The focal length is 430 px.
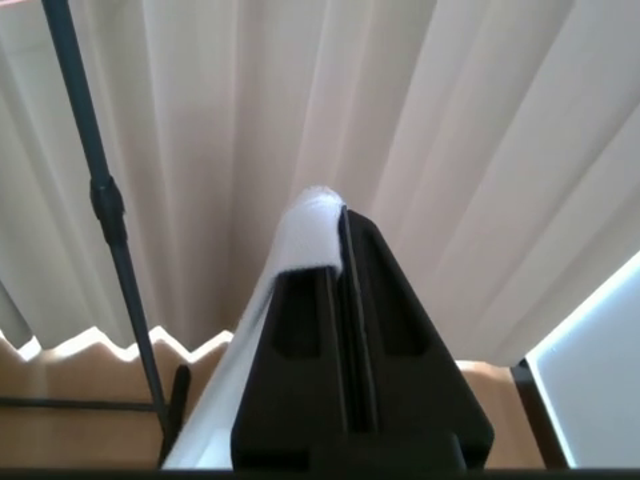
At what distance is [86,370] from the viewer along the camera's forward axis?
118.6cm

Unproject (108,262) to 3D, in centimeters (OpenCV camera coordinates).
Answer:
(-47.9, 5.0, 96.1)

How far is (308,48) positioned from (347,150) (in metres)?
0.20

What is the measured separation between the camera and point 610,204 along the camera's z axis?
892 millimetres

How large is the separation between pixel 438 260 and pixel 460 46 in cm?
50.5

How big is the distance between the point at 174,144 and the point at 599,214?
0.85 m

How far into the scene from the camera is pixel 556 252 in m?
1.00

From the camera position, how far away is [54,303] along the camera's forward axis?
1.07 meters

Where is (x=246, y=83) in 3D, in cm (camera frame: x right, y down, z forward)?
(-12.2, -25.8, 70.7)

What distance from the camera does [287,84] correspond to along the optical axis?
68.6cm

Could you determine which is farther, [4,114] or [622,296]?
[622,296]

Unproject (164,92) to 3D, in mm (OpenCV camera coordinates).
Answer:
(-240, -228, 659)

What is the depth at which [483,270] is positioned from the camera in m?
1.04

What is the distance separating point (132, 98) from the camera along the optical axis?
2.247 ft

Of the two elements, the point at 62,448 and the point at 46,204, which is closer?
the point at 46,204

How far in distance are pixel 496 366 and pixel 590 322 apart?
0.36m

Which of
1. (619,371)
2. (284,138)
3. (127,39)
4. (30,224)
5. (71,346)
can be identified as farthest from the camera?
(71,346)

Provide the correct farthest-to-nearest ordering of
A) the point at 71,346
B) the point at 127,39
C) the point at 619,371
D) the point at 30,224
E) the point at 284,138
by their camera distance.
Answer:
the point at 71,346 > the point at 619,371 > the point at 30,224 > the point at 284,138 > the point at 127,39

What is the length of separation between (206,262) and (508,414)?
101.6cm

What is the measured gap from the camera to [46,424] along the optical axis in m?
1.07

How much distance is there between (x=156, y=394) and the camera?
0.86 m

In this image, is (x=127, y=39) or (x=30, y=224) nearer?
(x=127, y=39)

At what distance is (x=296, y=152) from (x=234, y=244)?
32.9cm
